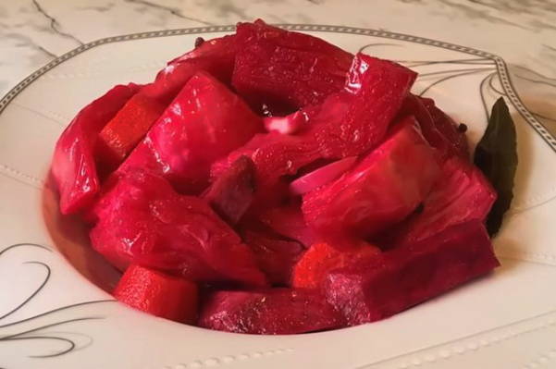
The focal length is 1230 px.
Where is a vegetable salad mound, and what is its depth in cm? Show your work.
Location: (278, 187)
Opposite edges: (52, 165), (503, 209)
Size in the image = sqrt((503 - 52)^2 + (209 - 165)^2) = 453 px
Real size: about 14.4 cm
Distance from the camera = focal length * real size / size in the image = 1230 * 14.4 / 453 = 39.1 cm
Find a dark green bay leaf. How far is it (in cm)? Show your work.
Location: (499, 160)
Opposite edges: (493, 234), (500, 97)
Size in the image = sqrt((500 - 493)^2 + (234 - 97)^2) = 137 px
Real size: about 4.7 cm
Distance from the camera = focal length * real size / size in the image = 1230 * 4.7 / 137 = 42.2 cm
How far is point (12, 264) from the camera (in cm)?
37.3
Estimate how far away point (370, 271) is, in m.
0.371
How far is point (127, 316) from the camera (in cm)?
35.7
